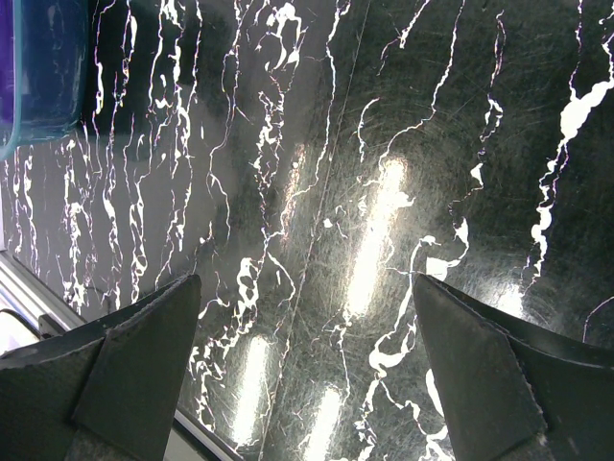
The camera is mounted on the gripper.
1. What depth would a depth sensor at the camera report for point (36, 39)?
A) 34.5 centimetres
B) 18.2 centimetres
C) 9.6 centimetres
D) 5.1 centimetres
A
2. is the camera less than 3 centimetres away from point (531, 413)
A) Yes
B) No
B
3. In the actual world, point (248, 156) is how far from point (248, 148)?
0.6 centimetres.
4. I want to know how far point (474, 154) is from the camera.
A) 43.5 centimetres
B) 29.9 centimetres
C) 20.6 centimetres
D) 63.2 centimetres
C
